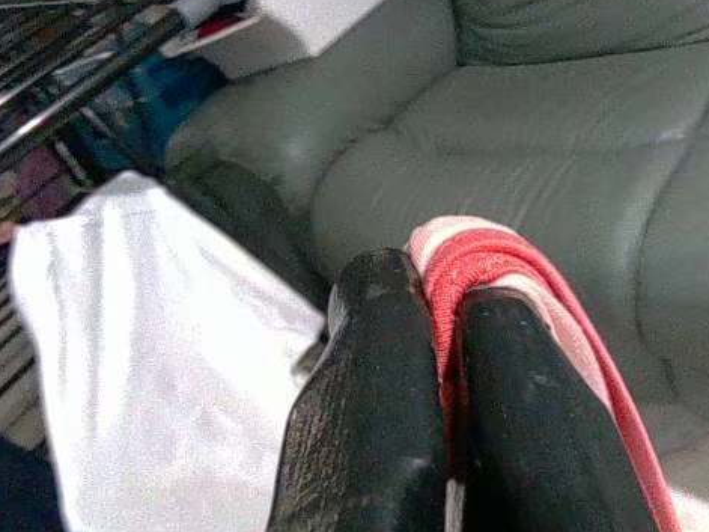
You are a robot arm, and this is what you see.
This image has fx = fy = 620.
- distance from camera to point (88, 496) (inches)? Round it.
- 16 inches
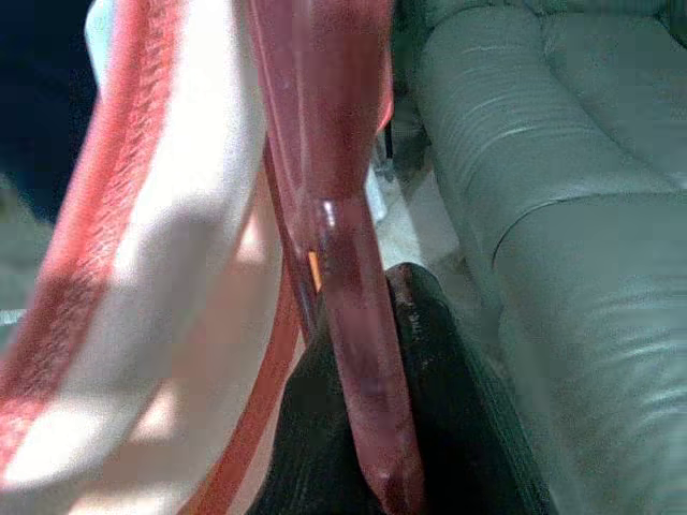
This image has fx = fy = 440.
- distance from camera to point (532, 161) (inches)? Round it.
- 24 inches
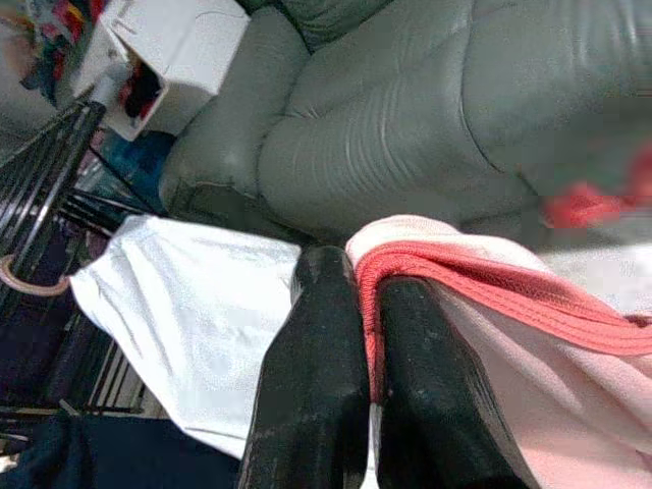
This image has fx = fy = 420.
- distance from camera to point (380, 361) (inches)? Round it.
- 3 inches
